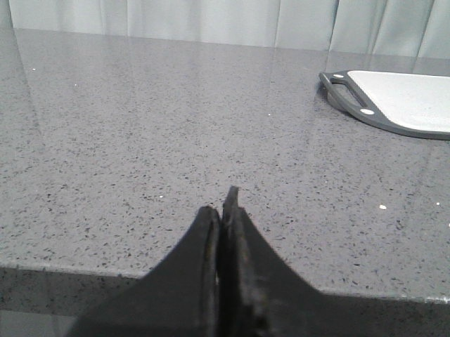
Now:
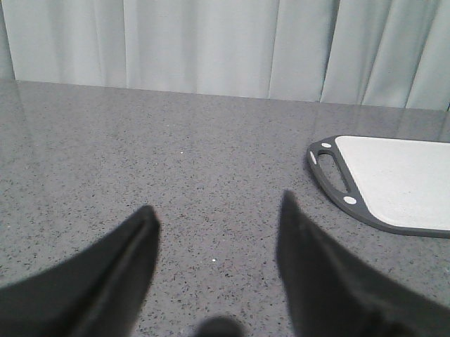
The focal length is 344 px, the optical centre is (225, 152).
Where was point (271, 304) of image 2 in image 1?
[287, 183]
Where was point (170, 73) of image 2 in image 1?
[173, 20]
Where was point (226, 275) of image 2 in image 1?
[237, 162]
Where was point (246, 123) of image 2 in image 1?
[253, 62]
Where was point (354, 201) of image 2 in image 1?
[372, 113]
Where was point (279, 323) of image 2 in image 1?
[297, 196]
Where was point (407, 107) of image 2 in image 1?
[419, 56]
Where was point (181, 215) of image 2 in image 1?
[187, 120]
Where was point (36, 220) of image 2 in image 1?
[30, 119]
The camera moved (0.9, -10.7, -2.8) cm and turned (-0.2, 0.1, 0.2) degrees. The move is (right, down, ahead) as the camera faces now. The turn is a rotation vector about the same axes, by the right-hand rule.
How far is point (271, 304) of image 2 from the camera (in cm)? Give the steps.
Same point in image 1: (287, 183)
Lens distortion: small
Without the rotation = (287, 183) rotated by (0.2, -0.1, -0.2) degrees = (286, 182)
Parallax in y = 182 - 304 = -122 px
Pixels from centre = 182 - 152 = 30 px
Depth = (focal length · move down - pixels from centre · move ahead) / parallax = (344 · (-10.7) - 30 · (-2.8)) / (-122) = (-3680.8 - (-84)) / (-122) = -3596.8 / (-122) = 29.5 cm
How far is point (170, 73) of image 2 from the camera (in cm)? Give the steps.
Same point in image 1: (173, 20)
Lens distortion: small
Without the rotation = (173, 20) rotated by (0.2, -0.1, -0.2) degrees = (172, 19)
Parallax in y = 19 - 73 = -54 px
Pixels from centre = 19 - 152 = -133 px
Depth = (focal length · move down - pixels from centre · move ahead) / parallax = (344 · (-10.7) - (-133) · (-2.8)) / (-54) = (-3680.8 - 372.4) / (-54) = -4053.2 / (-54) = 75.1 cm
